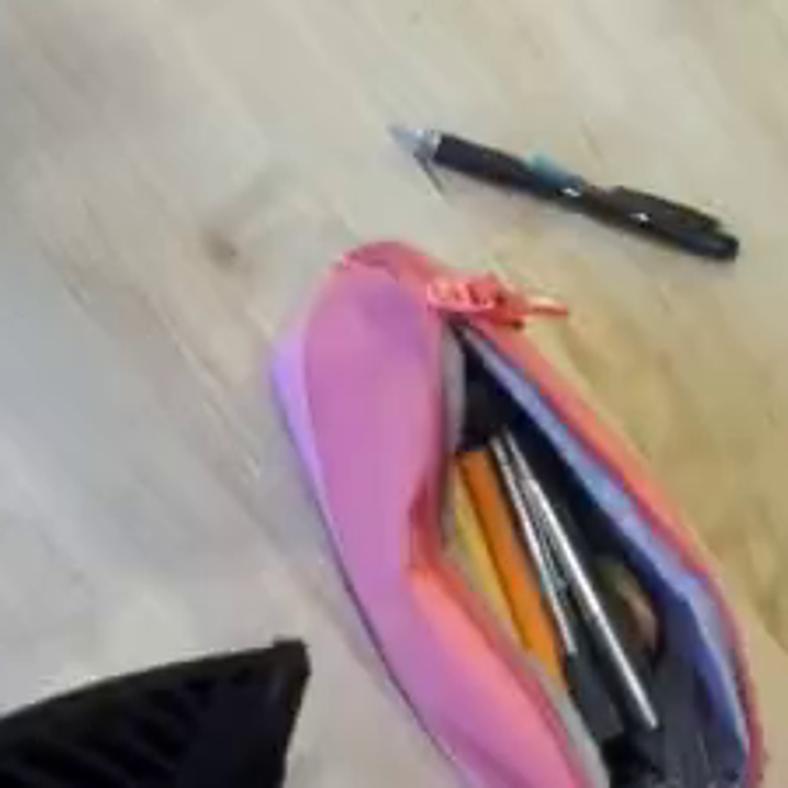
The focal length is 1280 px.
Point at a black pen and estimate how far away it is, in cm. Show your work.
Pixel: (625, 208)
Edges: (392, 130), (738, 246)
Apparent size = sqrt((738 - 392)^2 + (246 - 130)^2) = 365 px
True size: about 14.4 cm
Distance = focal length * true size / apparent size = 1280 * 14.4 / 365 = 50.5 cm
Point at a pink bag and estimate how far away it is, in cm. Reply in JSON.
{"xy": [408, 327], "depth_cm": 39.9}
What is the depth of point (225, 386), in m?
0.461
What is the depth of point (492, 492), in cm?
44.8
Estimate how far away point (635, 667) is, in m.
0.450
